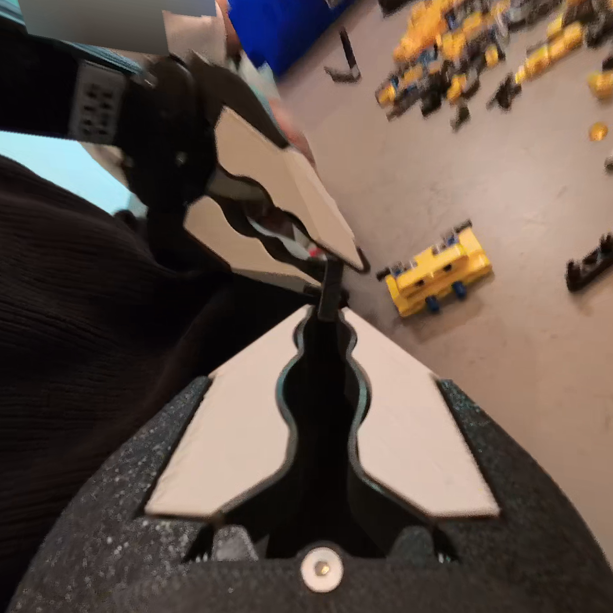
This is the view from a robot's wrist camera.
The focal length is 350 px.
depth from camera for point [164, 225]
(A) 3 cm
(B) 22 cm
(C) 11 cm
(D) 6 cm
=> (B)
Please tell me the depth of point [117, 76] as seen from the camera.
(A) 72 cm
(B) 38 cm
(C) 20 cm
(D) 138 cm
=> (C)
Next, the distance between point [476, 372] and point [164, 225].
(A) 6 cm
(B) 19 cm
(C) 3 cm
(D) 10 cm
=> (B)
